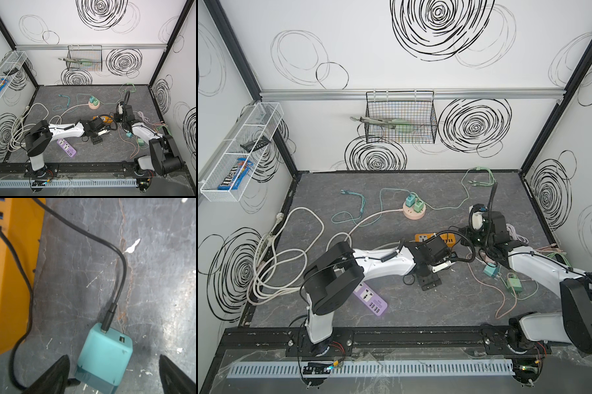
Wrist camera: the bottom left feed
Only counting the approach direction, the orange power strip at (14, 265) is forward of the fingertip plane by 4 cm.
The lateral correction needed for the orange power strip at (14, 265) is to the left.
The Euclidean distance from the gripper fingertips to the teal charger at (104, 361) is 1 cm.
